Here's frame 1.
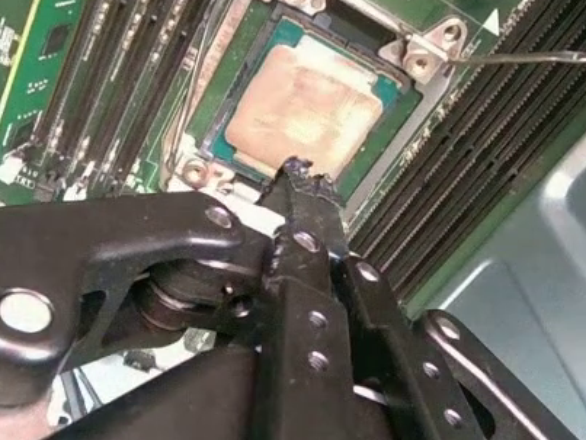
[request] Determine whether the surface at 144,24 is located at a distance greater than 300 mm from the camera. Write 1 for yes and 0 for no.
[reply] 0
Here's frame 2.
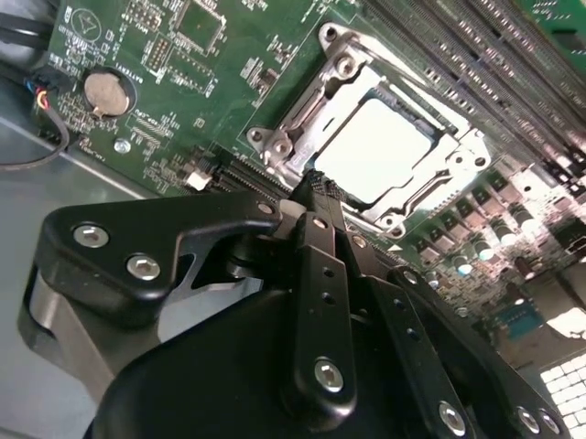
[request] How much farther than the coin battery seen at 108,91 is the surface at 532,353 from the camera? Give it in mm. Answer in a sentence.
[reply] The surface at 532,353 is farther by 58 mm.
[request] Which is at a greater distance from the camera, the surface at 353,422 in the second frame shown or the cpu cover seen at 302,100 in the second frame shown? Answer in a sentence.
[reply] The cpu cover seen at 302,100 in the second frame shown is more distant.
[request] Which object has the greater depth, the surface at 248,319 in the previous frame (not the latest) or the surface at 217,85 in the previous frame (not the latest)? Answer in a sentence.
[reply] I think the surface at 217,85 in the previous frame (not the latest).
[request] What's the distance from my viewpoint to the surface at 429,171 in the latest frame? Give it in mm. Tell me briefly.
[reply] Roughly 174 mm.
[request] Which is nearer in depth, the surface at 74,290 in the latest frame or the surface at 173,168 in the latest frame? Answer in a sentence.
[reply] The surface at 74,290 in the latest frame is closer.
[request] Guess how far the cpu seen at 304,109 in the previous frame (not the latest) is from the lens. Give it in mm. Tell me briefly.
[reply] Depth: 192 mm.
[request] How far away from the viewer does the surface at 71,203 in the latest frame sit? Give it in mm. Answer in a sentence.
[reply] It's 167 mm away.
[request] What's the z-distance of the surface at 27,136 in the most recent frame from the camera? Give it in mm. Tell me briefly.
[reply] Depth: 174 mm.
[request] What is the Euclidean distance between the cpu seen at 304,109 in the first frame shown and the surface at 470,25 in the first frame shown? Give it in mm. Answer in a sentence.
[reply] I'd say 58 mm.
